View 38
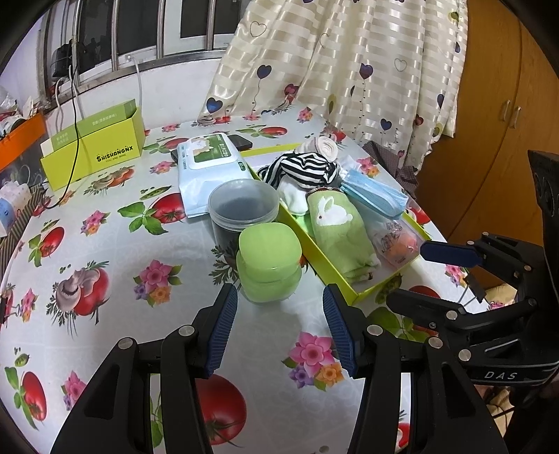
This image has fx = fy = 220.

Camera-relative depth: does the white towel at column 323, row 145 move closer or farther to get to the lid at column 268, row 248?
closer

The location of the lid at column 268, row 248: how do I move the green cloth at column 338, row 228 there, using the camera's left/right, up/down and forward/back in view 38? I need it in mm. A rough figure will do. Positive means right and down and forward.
(-72, +18, -60)

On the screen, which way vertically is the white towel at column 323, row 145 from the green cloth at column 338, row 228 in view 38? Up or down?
up

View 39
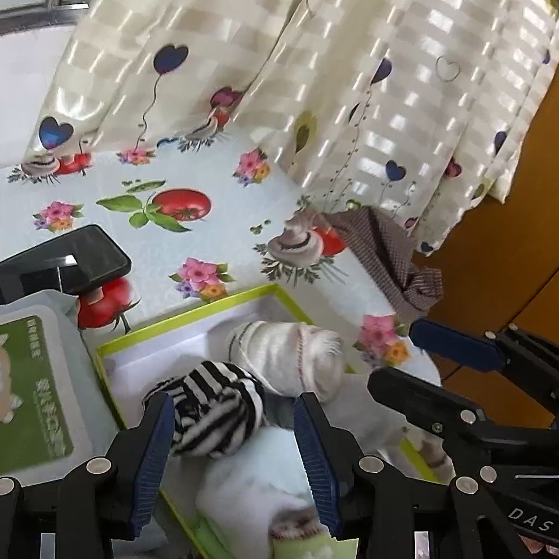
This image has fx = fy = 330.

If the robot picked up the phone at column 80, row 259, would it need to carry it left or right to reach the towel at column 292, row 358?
right

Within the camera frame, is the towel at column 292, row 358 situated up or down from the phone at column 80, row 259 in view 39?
down

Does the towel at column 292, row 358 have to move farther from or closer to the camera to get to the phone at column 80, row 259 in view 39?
farther

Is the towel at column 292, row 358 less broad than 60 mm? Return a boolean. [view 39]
true

